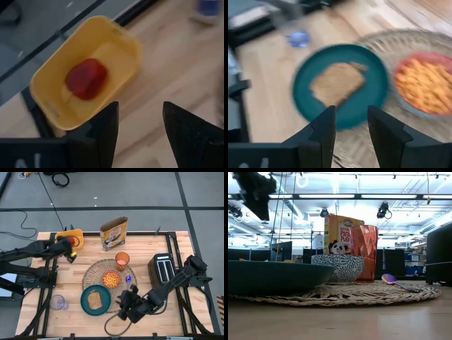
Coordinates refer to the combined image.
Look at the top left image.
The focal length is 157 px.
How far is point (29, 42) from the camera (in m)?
1.51
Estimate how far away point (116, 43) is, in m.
0.34
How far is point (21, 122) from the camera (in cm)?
33.2
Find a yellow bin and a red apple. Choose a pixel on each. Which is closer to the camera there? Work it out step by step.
Yellow bin: at (113, 47), depth ≈ 35.7 cm
Red apple: at (85, 78), depth ≈ 27.9 cm
Depths: 27.9 < 35.7
Closer to the camera: red apple
